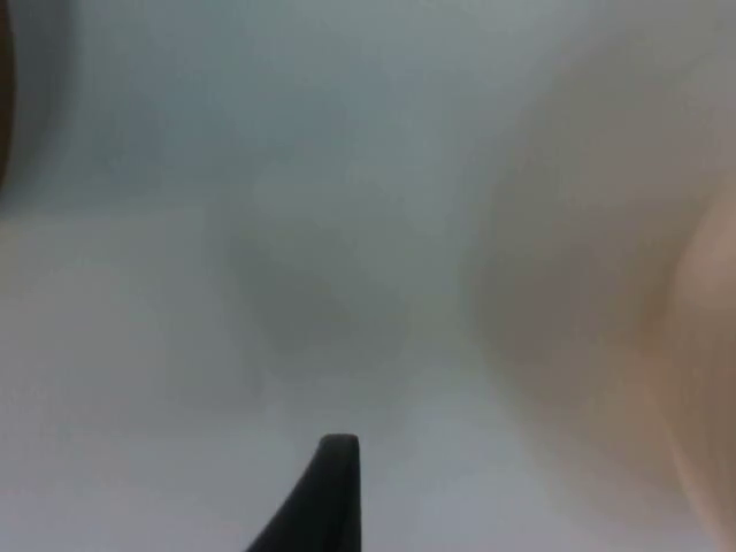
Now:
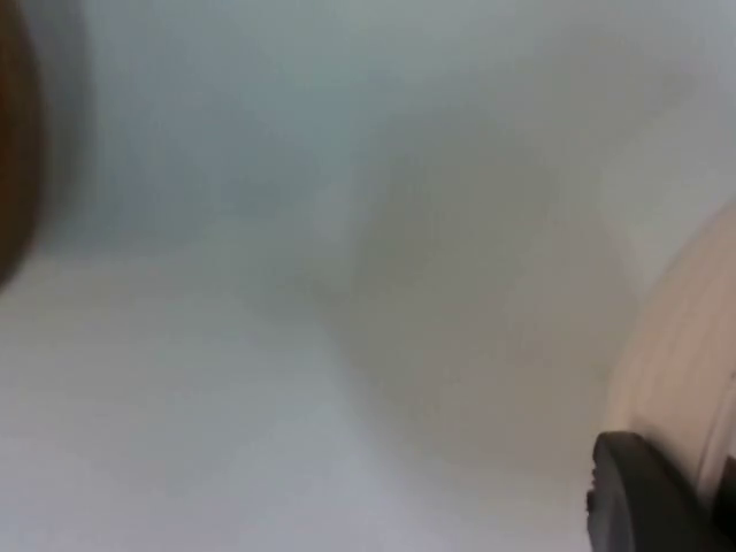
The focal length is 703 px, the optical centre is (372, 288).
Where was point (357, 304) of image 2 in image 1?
[371, 268]
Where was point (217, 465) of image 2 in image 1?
[216, 449]
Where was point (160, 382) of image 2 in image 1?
[148, 357]
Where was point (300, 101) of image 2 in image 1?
[304, 32]
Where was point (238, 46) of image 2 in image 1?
out of view
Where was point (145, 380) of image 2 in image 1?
[131, 354]
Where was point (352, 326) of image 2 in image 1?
[366, 292]
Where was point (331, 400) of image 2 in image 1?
[344, 377]
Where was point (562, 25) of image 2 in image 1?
out of view
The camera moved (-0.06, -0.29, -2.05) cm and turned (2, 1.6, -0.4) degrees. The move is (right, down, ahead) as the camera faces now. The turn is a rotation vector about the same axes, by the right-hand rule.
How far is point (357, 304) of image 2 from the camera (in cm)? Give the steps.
Same point in image 1: (371, 268)
Lens distortion: small
Without the rotation = (371, 268) rotated by (-2, -1.6, 0.4) degrees = (351, 292)
Parallax in y = 292 - 304 = -12 px
Pixels from centre = 292 - 288 = 4 px
Depth = (focal length * move down - pixels from centre * move ahead) / parallax = (703 * (-0.29) - 4 * (-2.05)) / (-12) = (-203.87 - (-8.2)) / (-12) = -195.67 / (-12) = 16.3 cm
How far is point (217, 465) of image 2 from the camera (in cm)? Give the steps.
Same point in image 1: (216, 449)
Lens distortion: small
Without the rotation = (216, 449) rotated by (-2, -1.6, 0.4) degrees = (193, 475)
Parallax in x = 193 - 217 = -24 px
Pixels from centre = 193 - 372 = -179 px
Depth = (focal length * move right - pixels from centre * move ahead) / parallax = (703 * (-0.06) - (-179) * (-2.05)) / (-24) = (-42.18 - 366.95) / (-24) = -409.13 / (-24) = 17.0 cm
